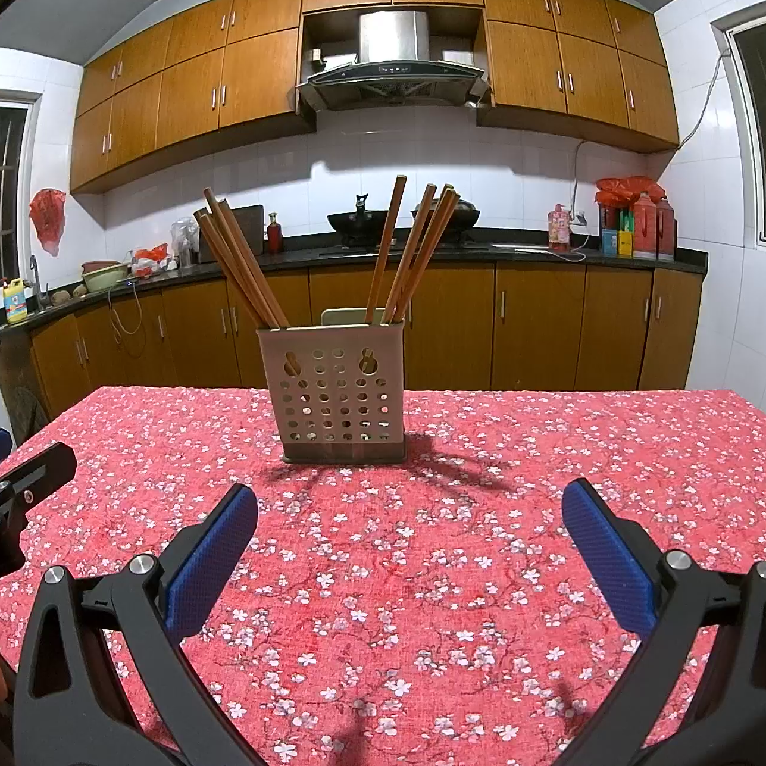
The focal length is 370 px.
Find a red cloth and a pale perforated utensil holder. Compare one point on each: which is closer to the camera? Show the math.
Red cloth: pixel (419, 608), depth ≈ 20.9 cm
Pale perforated utensil holder: pixel (337, 380), depth ≈ 33.2 cm
Depths: 20.9 < 33.2
Closer: red cloth
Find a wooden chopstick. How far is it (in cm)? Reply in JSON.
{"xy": [409, 243], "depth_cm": 27.0}
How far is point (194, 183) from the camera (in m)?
1.737
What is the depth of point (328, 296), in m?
1.468
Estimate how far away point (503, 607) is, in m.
0.204
